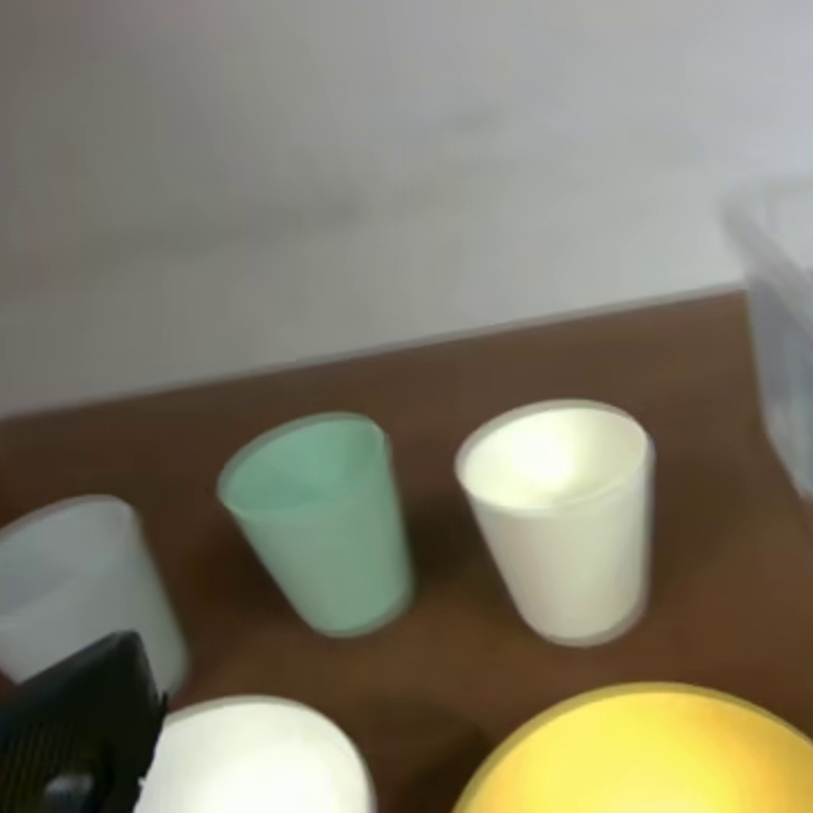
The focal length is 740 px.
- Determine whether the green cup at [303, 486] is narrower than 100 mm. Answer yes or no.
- Yes.
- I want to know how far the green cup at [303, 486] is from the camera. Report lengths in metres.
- 0.369 m.
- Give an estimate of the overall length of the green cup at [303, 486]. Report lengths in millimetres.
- 107 mm.
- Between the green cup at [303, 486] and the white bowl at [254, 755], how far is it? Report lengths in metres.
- 0.139 m.
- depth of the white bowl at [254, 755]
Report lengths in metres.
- 0.259 m.
